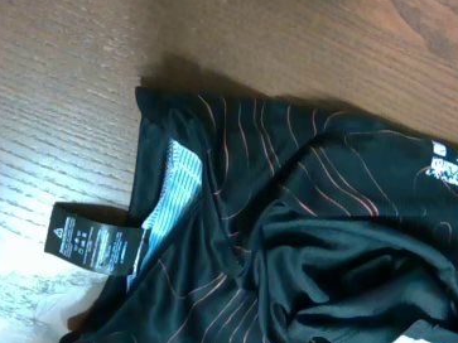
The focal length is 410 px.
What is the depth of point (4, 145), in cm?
21.1
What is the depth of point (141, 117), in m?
0.215
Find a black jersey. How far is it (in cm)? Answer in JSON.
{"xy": [347, 233], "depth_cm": 23.8}
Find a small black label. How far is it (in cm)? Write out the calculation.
Pixel: (101, 246)
Endpoints: (48, 229), (136, 255)
Size in pixels = √((136 - 48)² + (255 - 229)²) = 92 px
Physical size ≈ 5.1 cm
Depth = focal length × physical size / size in pixels = 410 × 5.1 / 92 = 22.7 cm
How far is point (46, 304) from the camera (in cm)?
24.3
